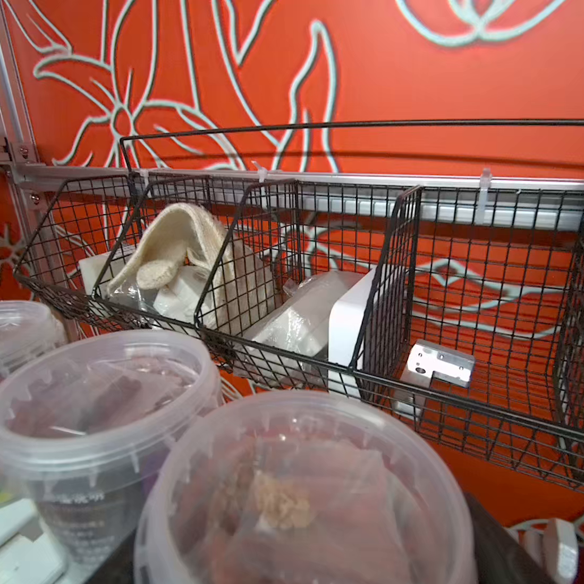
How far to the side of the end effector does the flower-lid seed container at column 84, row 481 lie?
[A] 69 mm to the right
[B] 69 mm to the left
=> [B] 69 mm to the left
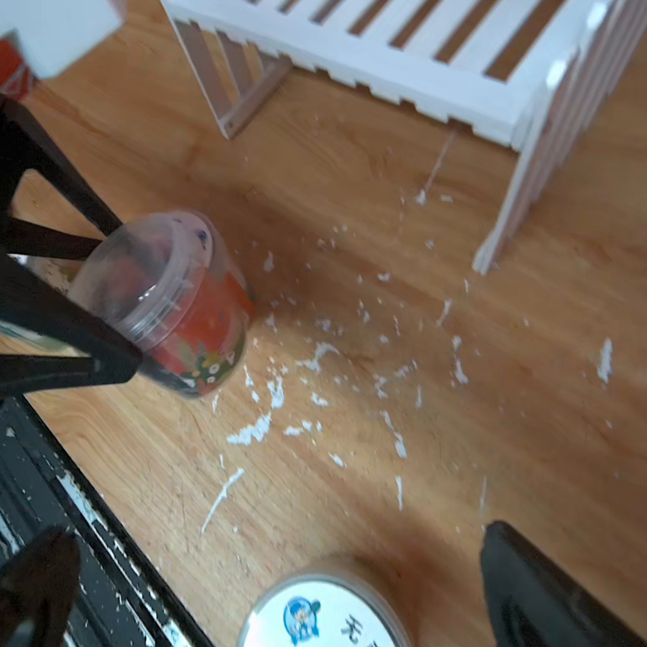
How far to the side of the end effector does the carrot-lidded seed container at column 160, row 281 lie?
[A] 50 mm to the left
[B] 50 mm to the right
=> [A] 50 mm to the left
